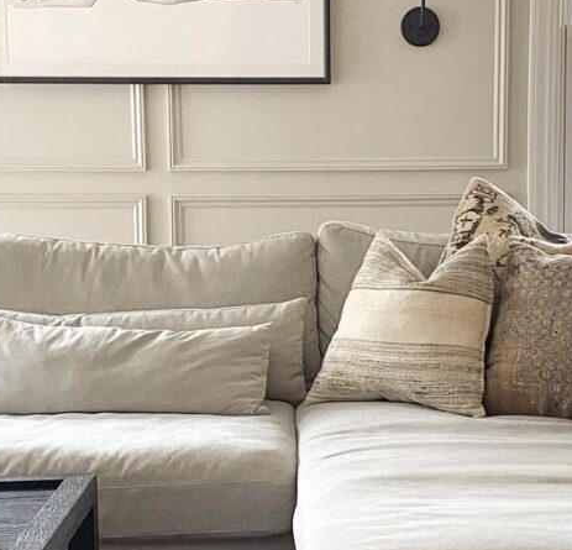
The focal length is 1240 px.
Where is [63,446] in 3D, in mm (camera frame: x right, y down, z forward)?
(-456, 353, 2544)

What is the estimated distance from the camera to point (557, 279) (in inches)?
108

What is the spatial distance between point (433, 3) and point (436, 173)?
536 millimetres

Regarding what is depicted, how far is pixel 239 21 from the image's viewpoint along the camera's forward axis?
12.9 feet

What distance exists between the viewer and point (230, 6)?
3921 mm

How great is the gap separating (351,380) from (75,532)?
3.29ft

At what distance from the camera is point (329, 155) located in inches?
156

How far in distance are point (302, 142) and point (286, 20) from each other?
1.26 ft

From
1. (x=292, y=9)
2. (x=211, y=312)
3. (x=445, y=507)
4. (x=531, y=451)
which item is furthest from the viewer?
(x=292, y=9)

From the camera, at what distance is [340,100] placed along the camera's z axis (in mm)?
3959

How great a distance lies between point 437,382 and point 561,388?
272mm

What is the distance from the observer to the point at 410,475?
7.06 feet

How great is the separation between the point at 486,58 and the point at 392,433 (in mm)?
1797

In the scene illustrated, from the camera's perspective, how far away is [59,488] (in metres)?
2.06

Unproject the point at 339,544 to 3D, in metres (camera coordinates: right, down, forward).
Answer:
(0.08, 0.40, 1.81)

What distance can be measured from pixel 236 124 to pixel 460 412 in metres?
1.57

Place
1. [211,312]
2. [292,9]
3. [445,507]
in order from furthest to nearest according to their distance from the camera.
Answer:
[292,9] → [211,312] → [445,507]

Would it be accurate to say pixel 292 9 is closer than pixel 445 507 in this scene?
No

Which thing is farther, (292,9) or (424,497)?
(292,9)

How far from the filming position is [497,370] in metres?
2.76

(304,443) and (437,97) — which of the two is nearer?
(304,443)

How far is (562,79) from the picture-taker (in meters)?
4.04

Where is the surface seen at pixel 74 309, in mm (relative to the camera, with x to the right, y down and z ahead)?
(-529, 87, 3120)
